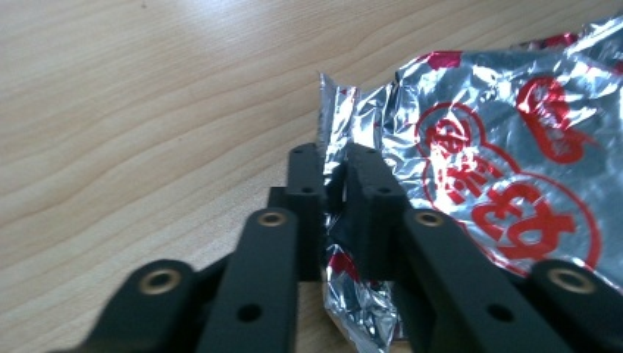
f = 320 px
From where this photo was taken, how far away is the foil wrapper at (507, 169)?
9.6 cm

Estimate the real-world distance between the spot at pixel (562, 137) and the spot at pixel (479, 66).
3.3 cm

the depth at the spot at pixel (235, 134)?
12.7 cm

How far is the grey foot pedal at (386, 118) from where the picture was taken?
No grey foot pedal in view, so I can't say.

